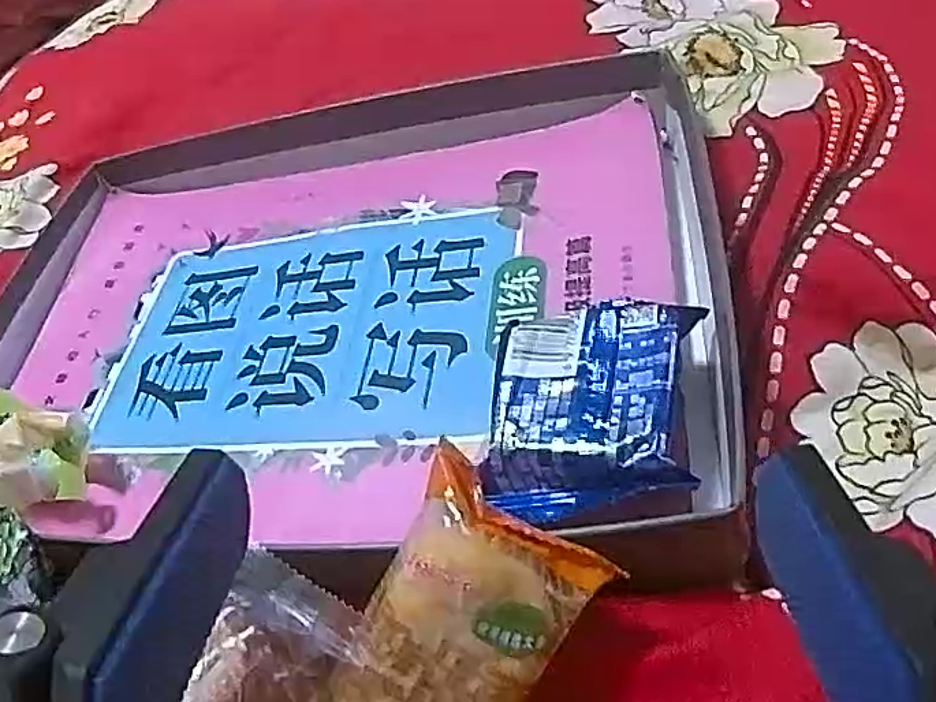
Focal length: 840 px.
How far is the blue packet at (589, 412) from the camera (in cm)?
23.3
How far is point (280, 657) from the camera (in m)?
0.16
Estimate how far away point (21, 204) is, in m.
0.42
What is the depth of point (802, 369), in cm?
24.7
